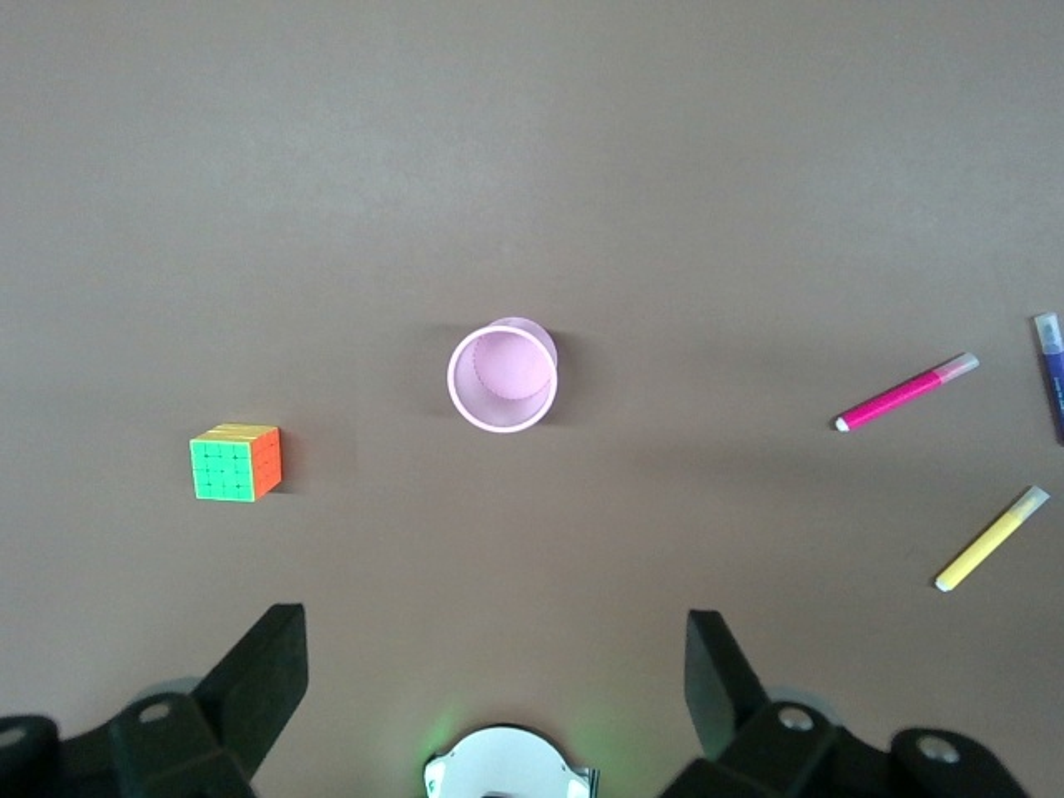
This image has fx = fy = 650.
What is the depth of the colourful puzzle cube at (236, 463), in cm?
64.2
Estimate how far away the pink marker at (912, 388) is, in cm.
57.5
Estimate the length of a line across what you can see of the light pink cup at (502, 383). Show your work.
Physical size ≈ 9.5 cm
Edge pixels: (502, 320), (502, 433)
Size in pixels = 433 − 320 = 113 px
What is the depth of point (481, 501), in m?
0.657
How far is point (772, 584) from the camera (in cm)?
65.7
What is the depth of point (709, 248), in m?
0.583
